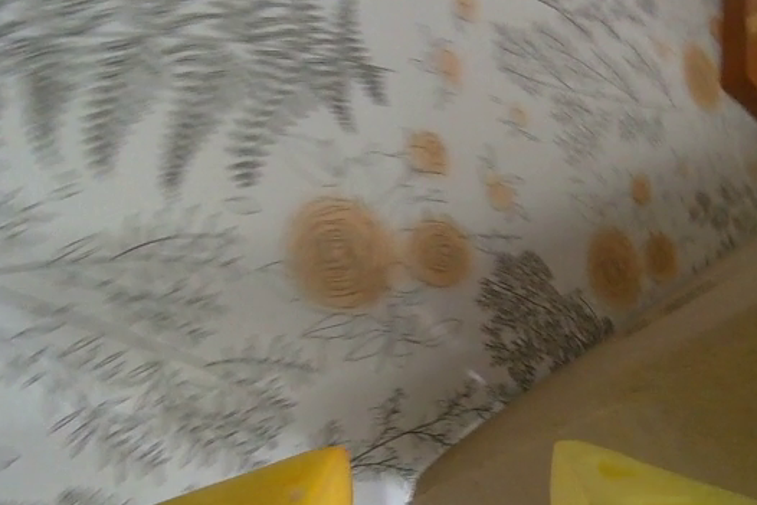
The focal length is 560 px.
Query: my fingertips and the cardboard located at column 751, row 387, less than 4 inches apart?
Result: yes
